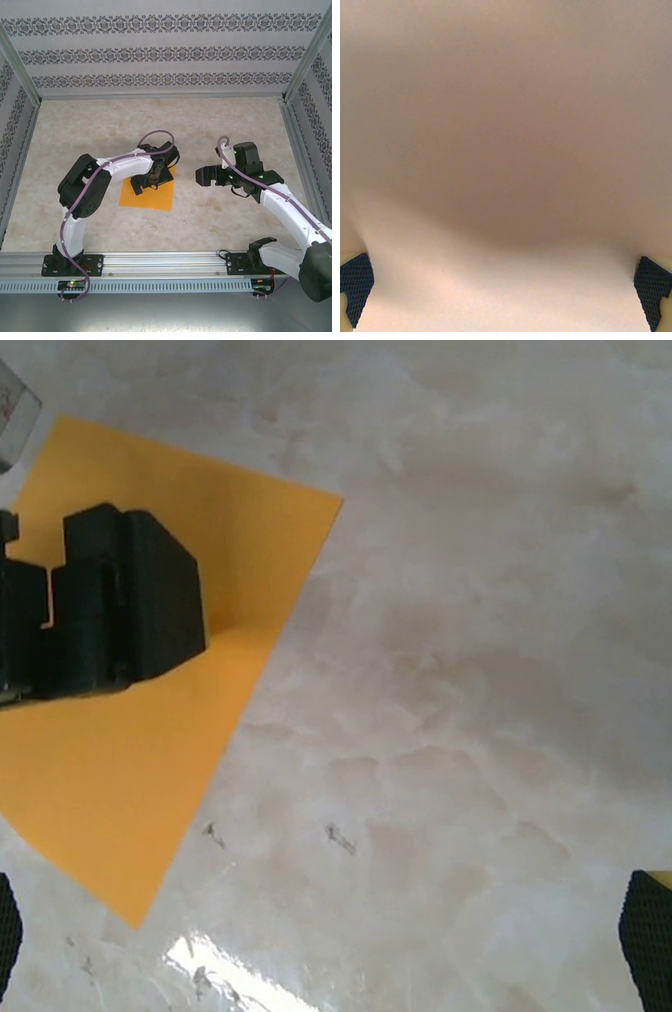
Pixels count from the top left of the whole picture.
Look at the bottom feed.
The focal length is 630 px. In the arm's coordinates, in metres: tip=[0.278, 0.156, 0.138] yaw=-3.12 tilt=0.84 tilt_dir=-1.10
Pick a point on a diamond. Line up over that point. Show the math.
Diamond: at (125, 770)
Where the gripper would land: (492, 871)
Offset right in the picture ~ -0.154 m
Offset up in the picture ~ 0.041 m
Picture right, in the arm's axes = (cos(yaw), sin(yaw)) = (cos(-3.12), sin(-3.12)) = (-1.000, -0.022)
Picture up, in the arm's axes = (-sin(yaw), cos(yaw)) = (0.022, -1.000)
Move = offset right * picture right + offset up * picture up = -0.154 * (-1.000, -0.022) + 0.041 * (0.022, -1.000) = (0.155, -0.038) m
New position = tip + move = (0.278, 0.156) + (0.155, -0.038) = (0.433, 0.118) m
Length of the move = sqrt(0.155**2 + (-0.038)**2) = 0.160 m
Lined up already (within 0.02 m)? 0.160 >= 0.02, so no
